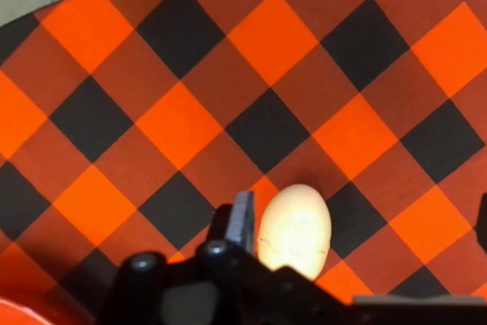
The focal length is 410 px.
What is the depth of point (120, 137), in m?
0.261
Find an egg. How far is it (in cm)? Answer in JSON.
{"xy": [296, 223], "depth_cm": 22.6}
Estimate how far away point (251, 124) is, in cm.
25.9
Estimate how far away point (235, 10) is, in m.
0.242
